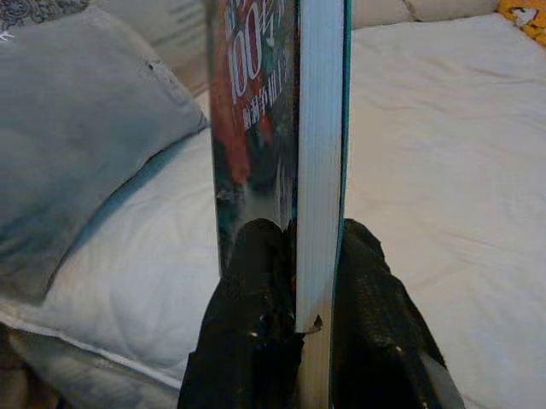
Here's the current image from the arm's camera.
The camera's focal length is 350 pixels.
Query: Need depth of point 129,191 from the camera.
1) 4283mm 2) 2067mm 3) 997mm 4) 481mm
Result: 4
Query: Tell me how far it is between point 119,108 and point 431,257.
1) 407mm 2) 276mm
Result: 1
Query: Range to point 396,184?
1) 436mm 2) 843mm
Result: 1
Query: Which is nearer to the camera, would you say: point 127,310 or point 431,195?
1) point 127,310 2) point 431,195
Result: 1
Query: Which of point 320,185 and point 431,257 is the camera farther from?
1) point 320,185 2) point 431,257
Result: 2
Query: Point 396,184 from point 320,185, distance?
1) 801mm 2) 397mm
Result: 2
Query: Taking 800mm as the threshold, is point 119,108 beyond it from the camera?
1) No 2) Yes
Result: 1
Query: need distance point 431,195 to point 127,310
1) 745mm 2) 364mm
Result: 2
